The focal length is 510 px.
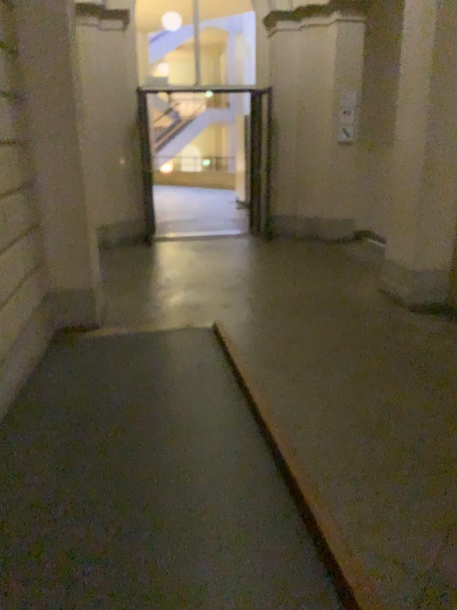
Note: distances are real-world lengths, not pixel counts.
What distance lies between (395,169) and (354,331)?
4.91 feet

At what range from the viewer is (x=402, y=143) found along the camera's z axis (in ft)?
14.1

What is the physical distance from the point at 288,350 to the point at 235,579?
7.54ft

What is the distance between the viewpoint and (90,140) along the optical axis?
14.9 ft

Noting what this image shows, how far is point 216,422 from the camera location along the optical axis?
243 centimetres

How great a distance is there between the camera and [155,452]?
2.15m

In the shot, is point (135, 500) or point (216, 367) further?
point (216, 367)

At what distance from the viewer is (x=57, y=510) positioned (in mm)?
1782

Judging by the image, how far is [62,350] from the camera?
354 centimetres

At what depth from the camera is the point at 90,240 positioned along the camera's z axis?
159 inches

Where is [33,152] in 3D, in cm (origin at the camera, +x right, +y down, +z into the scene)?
(-140, -105, 369)

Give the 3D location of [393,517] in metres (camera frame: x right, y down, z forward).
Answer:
(0.66, 0.87, 2.05)

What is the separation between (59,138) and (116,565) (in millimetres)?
3088

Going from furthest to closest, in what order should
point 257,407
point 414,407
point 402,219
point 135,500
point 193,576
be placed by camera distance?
1. point 402,219
2. point 414,407
3. point 257,407
4. point 135,500
5. point 193,576

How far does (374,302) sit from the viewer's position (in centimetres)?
466

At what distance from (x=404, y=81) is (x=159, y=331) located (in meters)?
2.84

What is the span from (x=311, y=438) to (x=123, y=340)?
1.69 m

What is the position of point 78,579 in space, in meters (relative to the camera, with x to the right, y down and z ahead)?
(-0.43, 0.80, 1.46)

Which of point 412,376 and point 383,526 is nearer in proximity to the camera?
point 383,526

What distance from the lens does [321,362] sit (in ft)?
11.4

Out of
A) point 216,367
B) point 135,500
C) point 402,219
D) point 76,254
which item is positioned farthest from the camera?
point 402,219

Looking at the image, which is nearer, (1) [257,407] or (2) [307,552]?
(2) [307,552]

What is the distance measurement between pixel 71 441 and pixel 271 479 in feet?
3.05
